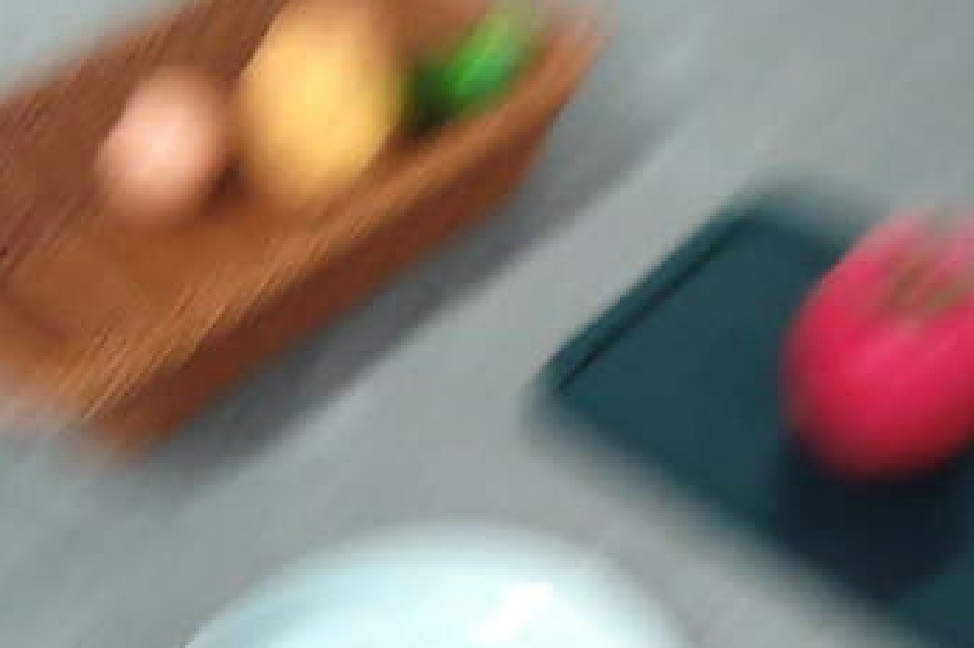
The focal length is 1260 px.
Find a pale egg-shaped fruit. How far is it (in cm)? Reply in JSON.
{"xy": [167, 155], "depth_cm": 56.3}
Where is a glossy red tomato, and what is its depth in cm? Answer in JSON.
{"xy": [913, 338], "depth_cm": 41.9}
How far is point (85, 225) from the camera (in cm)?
58.9
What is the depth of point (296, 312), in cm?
51.7
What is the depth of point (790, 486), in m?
0.46
